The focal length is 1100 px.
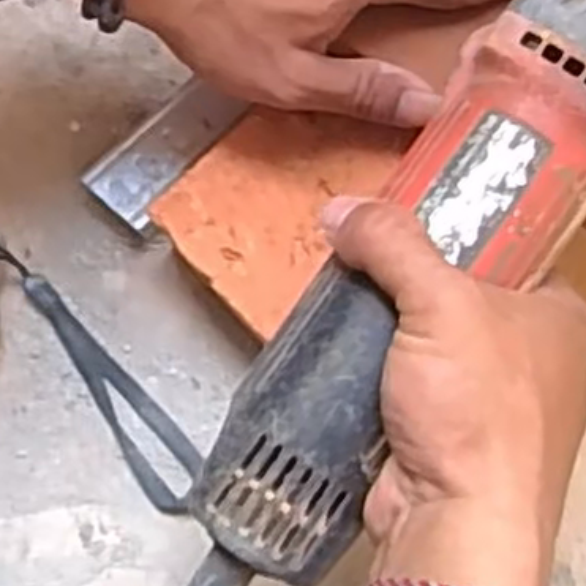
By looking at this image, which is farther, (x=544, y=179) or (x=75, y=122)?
(x=75, y=122)

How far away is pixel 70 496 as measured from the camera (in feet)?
1.50

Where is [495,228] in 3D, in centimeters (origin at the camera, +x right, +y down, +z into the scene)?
(6.2, -2.0, 33.0)

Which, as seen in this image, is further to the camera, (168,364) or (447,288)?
(168,364)

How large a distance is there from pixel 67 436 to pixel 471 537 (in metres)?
0.22

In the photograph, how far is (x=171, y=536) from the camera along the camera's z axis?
0.45 meters

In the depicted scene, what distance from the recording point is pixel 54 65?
49.9cm

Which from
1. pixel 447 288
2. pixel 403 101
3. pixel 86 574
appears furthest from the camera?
pixel 86 574

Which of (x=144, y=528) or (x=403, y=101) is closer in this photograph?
(x=403, y=101)

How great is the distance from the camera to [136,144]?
1.533 feet

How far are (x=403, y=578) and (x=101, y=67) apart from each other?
0.29 metres

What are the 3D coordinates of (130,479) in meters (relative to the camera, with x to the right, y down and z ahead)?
(-0.064, 0.074, 0.458)

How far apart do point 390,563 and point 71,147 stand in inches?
10.30

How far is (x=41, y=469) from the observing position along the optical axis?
0.46 meters

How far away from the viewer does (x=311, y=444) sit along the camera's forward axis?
1.069ft

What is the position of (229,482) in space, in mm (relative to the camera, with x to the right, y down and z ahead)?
(-18, 55, 332)

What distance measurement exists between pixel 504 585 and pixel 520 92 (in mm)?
148

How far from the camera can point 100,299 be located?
475 millimetres

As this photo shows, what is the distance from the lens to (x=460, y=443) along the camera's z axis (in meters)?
0.30

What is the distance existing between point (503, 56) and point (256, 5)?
90 mm

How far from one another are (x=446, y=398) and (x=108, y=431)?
0.670 ft

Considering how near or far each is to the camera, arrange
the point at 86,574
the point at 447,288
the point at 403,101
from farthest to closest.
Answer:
the point at 86,574, the point at 403,101, the point at 447,288

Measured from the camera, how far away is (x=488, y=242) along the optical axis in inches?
12.98
